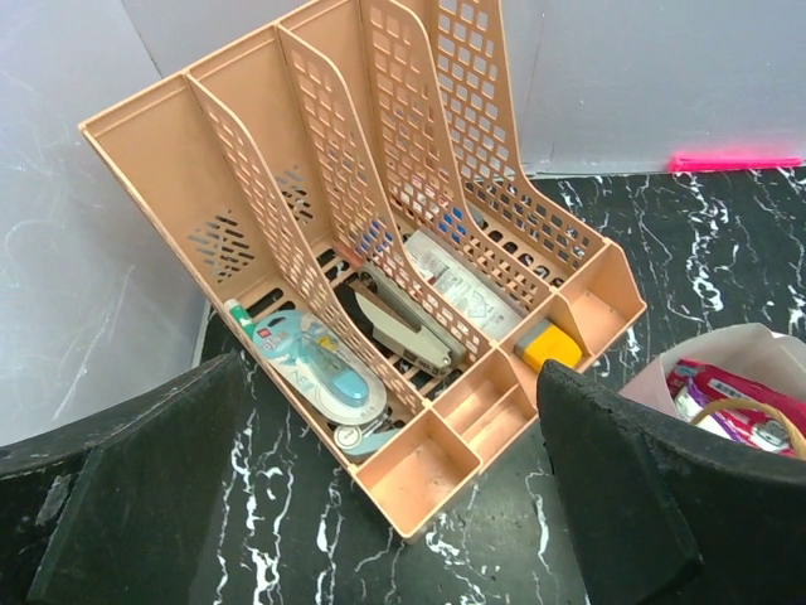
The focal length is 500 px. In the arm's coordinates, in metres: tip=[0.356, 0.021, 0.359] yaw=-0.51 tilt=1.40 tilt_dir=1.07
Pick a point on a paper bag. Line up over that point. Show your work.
Paper bag: pixel (768, 358)
Where the gripper would land: (410, 517)
Offset right in the image ≈ 0.231 m
Offset up in the image ≈ 0.070 m
Image right, in the arm's axes = (cos(yaw), sin(yaw)) = (cos(-0.51), sin(-0.51)) = (0.873, -0.488)
Image up, in the arm's axes = (-sin(yaw), cos(yaw)) = (0.488, 0.873)
Move = offset right × image right + offset up × image up = 0.231 × (0.873, -0.488) + 0.070 × (0.488, 0.873) = (0.236, -0.052) m
New position = tip + move = (0.356, 0.021) + (0.236, -0.052) = (0.592, -0.031) m
Length of the move = √(0.236² + (-0.052)²) = 0.242 m
Lined up before moving (within 0.02 m)? 0.242 ≥ 0.02, so no
